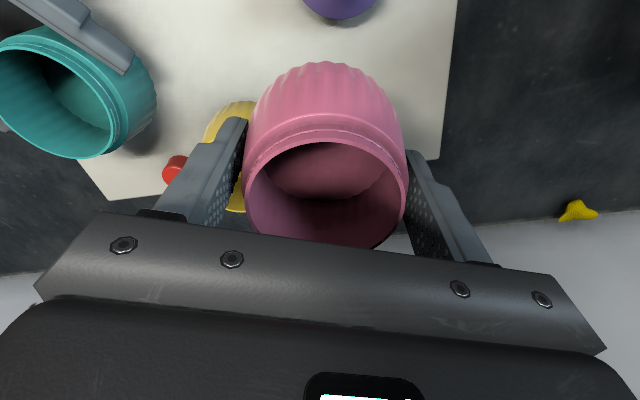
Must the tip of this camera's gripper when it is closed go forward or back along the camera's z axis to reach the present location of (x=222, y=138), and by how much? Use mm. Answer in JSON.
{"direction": "back", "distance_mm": 30}

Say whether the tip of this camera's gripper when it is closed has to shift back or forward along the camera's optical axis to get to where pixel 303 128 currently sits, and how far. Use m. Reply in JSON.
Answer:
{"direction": "back", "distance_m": 0.047}

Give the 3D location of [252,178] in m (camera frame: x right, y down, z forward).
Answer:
(-0.025, -0.008, 0.106)

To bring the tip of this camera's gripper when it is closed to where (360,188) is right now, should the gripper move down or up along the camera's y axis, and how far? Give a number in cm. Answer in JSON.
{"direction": "down", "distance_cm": 1.8}

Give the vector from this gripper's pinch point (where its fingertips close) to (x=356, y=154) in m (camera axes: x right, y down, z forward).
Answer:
(0.017, 0.001, 0.005)

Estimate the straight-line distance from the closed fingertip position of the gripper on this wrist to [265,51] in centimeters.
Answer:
10.9

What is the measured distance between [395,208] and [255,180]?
6.3 centimetres

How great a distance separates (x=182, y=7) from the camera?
19.4cm

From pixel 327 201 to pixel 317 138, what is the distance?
0.083 meters

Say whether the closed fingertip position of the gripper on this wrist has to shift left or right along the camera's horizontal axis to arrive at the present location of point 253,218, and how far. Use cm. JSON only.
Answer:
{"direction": "left", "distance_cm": 3.0}

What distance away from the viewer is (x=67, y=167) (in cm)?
28.1

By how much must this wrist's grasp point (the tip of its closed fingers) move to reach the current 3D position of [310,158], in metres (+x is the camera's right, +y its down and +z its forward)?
(-0.007, 0.003, 0.007)

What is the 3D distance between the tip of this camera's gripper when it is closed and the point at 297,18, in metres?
0.110

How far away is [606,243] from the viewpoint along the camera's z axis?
0.950ft

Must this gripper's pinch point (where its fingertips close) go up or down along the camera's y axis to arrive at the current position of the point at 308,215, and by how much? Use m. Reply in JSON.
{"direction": "down", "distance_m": 0.034}

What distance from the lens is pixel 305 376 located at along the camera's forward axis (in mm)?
45

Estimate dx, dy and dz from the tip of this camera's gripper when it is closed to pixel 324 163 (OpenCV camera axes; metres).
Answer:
(0.000, 0.005, 0.009)

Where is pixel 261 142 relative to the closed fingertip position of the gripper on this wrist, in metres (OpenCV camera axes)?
(-0.024, 0.004, -0.041)

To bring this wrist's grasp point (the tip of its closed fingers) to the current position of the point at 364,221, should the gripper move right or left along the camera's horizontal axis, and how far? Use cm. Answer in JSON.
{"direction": "right", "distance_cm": 2.0}

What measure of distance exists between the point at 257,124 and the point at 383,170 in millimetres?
75
